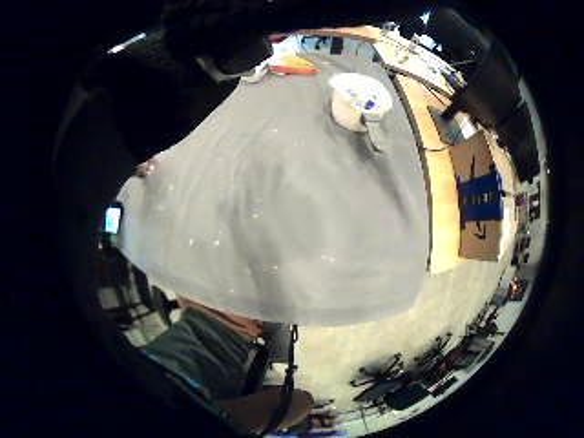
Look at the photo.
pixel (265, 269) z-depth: 259 mm
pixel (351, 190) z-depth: 274 mm
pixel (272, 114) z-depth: 315 mm
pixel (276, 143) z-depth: 300 mm
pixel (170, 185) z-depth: 300 mm
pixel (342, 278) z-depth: 246 mm
